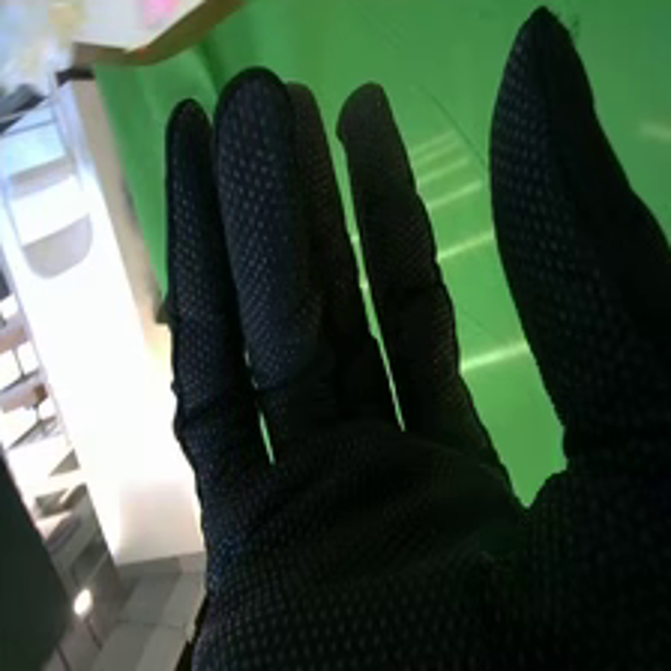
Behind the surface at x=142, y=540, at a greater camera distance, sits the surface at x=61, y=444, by 90 cm.
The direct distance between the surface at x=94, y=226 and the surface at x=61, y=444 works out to 253 cm.
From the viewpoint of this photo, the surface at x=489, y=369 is 80 cm away.
